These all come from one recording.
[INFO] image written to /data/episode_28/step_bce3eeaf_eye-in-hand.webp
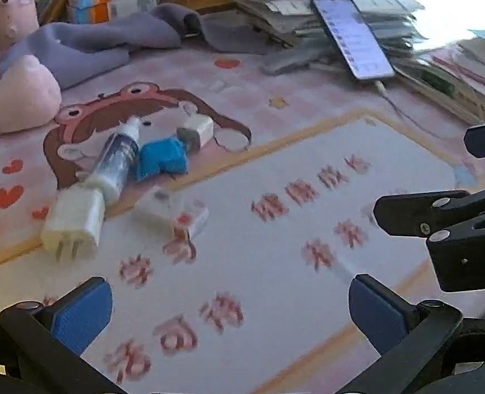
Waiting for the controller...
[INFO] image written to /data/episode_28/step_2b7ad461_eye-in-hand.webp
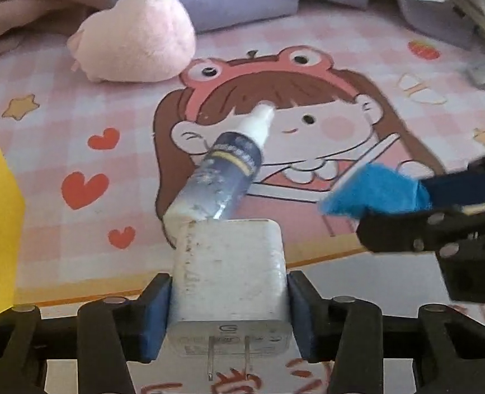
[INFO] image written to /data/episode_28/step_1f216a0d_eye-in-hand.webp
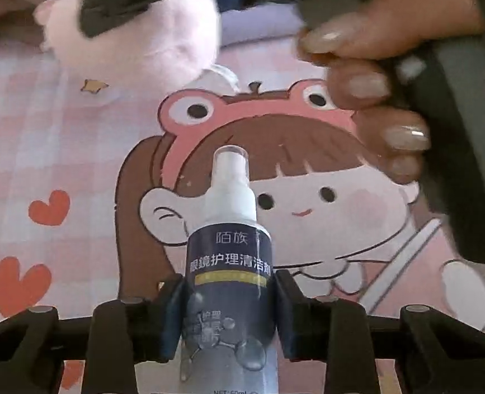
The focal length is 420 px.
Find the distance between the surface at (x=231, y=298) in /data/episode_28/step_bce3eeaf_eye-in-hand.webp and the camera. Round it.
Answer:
approximately 0.28 metres
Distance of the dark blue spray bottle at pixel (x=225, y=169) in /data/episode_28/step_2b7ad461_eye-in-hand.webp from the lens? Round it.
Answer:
approximately 0.24 metres
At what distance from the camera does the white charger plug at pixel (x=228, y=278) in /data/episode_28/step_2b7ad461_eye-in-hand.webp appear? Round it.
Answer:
approximately 0.14 metres
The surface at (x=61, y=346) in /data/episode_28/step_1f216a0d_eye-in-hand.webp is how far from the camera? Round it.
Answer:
approximately 0.09 metres
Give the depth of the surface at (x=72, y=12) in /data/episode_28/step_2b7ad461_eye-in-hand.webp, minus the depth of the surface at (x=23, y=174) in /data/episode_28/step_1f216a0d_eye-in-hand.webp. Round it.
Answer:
0.15 metres
